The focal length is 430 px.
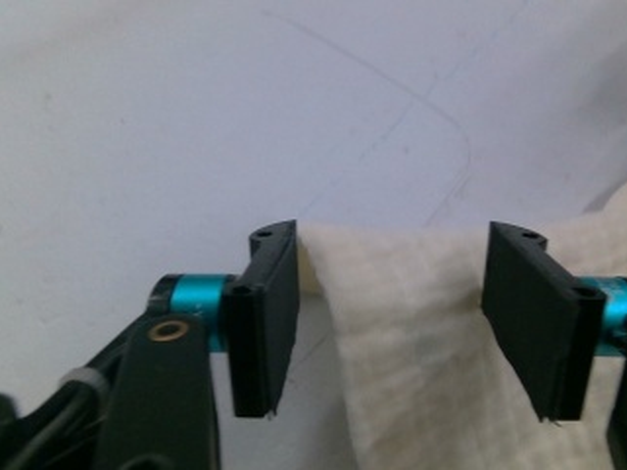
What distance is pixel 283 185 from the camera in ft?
0.526

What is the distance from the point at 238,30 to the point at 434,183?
121 millimetres

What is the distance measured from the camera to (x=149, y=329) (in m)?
0.071

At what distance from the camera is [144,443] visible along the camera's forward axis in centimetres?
5.0

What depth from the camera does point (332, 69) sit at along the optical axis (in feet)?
0.635

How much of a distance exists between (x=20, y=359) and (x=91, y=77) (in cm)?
11.8

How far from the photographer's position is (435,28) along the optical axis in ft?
0.695

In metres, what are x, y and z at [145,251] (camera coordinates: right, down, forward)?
(-0.055, 0.006, 0.146)

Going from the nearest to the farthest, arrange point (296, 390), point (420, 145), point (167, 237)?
1. point (296, 390)
2. point (167, 237)
3. point (420, 145)

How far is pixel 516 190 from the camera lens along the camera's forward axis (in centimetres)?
16.1

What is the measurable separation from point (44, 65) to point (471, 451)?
215 mm

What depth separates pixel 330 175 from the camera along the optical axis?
0.163 m

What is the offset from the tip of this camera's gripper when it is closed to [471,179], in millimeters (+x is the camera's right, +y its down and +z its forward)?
(43, -30, 51)

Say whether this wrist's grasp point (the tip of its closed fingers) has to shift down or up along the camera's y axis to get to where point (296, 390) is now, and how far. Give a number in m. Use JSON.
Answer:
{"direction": "down", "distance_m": 0.038}

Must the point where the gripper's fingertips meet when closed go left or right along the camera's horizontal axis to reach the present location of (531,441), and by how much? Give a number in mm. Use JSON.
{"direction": "right", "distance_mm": 31}

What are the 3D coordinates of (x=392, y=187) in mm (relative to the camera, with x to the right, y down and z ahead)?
(31, -18, 161)

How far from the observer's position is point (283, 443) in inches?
4.60

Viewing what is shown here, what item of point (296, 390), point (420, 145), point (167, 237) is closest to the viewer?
point (296, 390)

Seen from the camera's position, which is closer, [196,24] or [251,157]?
[251,157]

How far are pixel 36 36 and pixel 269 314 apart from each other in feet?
0.644

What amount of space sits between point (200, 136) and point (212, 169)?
0.018 m

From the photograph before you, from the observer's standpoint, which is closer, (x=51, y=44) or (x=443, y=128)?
(x=443, y=128)

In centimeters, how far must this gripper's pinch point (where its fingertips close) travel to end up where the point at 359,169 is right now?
6.2

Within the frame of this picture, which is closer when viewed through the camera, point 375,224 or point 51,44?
point 375,224

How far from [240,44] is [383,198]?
10.5cm

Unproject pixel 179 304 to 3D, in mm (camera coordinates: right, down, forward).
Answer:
(-24, 13, 80)

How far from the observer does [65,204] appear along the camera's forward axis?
0.508ft
